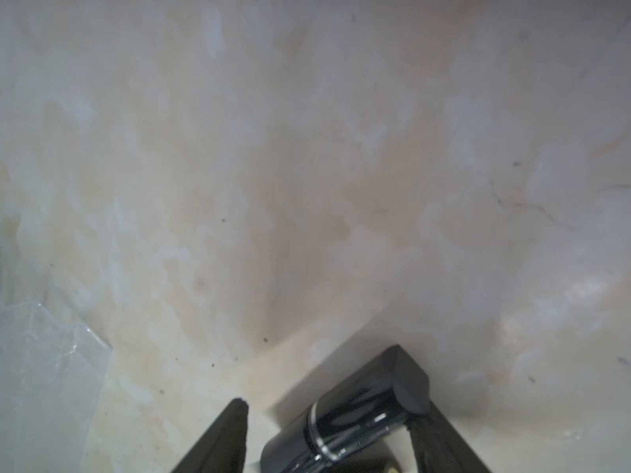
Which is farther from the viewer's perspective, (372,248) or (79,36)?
(79,36)

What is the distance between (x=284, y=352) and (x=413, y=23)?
10.7cm

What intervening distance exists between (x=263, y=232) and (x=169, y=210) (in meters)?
0.043

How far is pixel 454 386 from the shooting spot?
83 mm

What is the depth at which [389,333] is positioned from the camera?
0.088 metres

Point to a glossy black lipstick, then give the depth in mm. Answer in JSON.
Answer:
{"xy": [366, 393], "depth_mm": 79}

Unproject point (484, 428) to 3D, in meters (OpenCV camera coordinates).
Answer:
(0.057, 0.060, 0.083)

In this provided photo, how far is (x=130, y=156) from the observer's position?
4.36 inches

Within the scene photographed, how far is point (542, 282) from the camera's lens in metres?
0.069

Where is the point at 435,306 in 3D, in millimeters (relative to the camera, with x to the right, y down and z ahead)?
(38, 21, 80)

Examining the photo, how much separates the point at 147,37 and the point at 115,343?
13.6 centimetres

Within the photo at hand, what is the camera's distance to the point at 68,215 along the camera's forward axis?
0.437ft

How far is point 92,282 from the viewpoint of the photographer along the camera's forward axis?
139mm

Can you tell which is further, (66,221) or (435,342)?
(66,221)

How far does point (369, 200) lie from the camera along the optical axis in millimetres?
81

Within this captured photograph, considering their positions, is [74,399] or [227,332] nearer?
[227,332]

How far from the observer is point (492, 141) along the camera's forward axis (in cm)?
6.6

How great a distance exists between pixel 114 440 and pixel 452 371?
0.705ft
